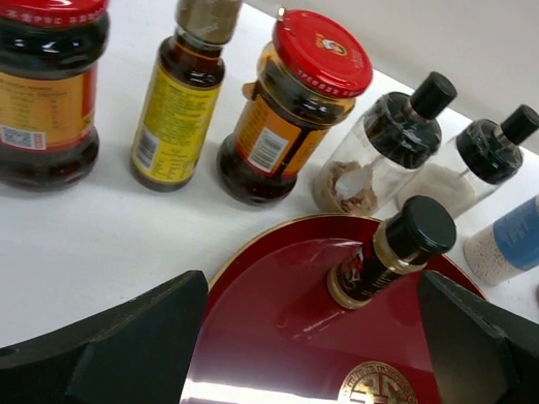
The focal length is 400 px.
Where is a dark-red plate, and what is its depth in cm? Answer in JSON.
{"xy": [304, 386], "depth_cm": 26.9}
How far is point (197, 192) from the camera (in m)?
0.305
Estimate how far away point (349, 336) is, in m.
0.306
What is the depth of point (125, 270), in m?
0.252
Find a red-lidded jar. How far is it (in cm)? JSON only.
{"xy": [315, 68], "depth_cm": 22.0}
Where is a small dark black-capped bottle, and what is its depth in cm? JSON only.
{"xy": [420, 234], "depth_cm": 23.7}
